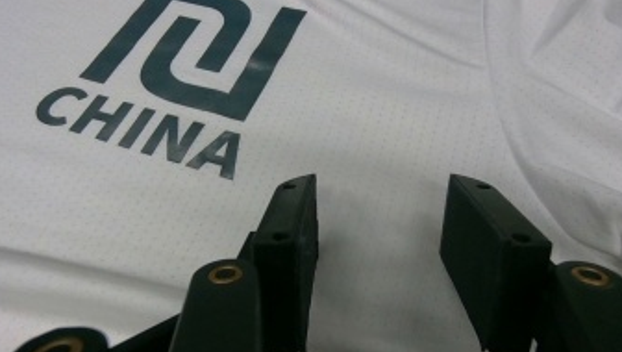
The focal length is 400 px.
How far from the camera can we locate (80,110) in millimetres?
144

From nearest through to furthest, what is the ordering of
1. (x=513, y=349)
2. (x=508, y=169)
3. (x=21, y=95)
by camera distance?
(x=513, y=349) < (x=508, y=169) < (x=21, y=95)

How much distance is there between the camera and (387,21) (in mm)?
155

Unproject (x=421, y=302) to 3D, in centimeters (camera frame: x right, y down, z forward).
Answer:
(2.7, 3.1, 9.6)

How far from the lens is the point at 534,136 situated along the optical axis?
12.4 cm

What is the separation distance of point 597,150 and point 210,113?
0.413 ft

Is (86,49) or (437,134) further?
(86,49)

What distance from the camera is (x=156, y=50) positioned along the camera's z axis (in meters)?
0.156

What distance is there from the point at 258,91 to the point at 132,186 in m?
0.051

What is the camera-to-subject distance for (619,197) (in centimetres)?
10.0

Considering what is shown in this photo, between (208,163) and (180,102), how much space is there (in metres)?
0.028

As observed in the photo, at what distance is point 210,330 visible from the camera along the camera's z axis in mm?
56

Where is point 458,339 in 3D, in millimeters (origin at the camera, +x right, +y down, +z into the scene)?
(33, 37, 87)

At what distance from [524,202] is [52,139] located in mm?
151

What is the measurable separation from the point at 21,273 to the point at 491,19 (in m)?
0.177

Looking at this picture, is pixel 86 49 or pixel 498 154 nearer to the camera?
pixel 498 154

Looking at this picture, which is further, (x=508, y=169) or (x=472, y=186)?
(x=508, y=169)

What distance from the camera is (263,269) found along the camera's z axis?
0.235 feet

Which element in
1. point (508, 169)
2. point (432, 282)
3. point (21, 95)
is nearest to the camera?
point (432, 282)

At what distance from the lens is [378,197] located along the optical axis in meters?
0.120

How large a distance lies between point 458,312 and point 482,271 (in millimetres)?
20

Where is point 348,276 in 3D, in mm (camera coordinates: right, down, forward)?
(10, 27, 108)

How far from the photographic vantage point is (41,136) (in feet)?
0.457
